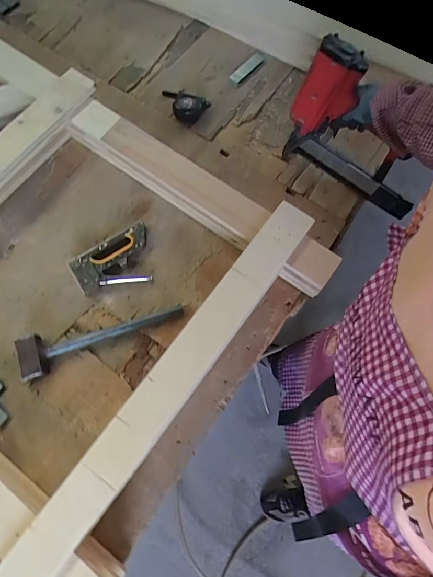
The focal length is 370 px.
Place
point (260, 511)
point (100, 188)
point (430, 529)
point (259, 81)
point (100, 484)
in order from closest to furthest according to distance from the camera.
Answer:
point (430, 529) < point (100, 484) < point (100, 188) < point (259, 81) < point (260, 511)

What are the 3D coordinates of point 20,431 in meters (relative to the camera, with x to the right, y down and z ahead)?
(-0.347, 0.254, 0.649)

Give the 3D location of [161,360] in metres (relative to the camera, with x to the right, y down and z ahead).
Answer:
(-0.091, 0.120, 0.607)

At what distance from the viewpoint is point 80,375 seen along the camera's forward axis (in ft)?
2.268

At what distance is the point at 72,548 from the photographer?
0.534 meters

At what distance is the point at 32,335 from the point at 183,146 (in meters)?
0.511

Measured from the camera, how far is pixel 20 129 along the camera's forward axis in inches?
28.89

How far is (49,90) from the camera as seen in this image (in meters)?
0.794

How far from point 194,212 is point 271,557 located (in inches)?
42.75

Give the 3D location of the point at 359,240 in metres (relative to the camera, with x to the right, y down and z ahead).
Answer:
(0.542, -0.182, 1.397)

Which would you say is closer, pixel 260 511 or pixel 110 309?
pixel 110 309

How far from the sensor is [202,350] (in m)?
0.633

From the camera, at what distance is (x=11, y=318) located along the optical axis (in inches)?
28.21

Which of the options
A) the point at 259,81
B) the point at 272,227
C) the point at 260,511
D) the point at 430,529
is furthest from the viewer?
the point at 260,511

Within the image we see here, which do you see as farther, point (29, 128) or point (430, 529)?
point (29, 128)

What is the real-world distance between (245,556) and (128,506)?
73.4 centimetres

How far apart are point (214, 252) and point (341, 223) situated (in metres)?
0.291

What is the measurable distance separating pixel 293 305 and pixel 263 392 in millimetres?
665

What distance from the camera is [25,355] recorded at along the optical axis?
664 mm

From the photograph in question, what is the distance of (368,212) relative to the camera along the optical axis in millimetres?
1343

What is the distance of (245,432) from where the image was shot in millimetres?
1256

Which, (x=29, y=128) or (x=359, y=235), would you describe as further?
(x=359, y=235)

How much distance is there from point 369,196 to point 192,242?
40.0 cm
